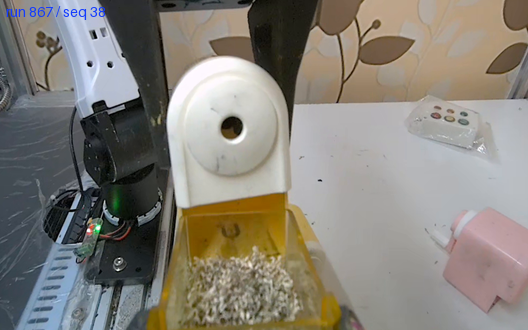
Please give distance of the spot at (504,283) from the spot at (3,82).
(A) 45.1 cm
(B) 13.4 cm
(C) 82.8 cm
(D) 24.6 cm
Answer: (C)
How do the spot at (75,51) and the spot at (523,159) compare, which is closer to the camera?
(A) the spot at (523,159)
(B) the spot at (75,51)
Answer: (B)
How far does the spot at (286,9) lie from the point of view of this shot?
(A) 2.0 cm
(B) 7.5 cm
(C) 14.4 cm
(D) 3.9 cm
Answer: (C)
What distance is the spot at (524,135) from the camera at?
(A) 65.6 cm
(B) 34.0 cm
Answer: (A)
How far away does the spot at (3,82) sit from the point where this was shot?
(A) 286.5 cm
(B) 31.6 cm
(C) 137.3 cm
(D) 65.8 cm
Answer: (D)
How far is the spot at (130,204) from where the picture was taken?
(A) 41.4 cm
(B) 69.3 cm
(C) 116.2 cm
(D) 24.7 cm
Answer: (A)
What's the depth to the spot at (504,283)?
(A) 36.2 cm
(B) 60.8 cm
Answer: (A)
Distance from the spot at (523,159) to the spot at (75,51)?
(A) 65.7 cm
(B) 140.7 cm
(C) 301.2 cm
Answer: (A)
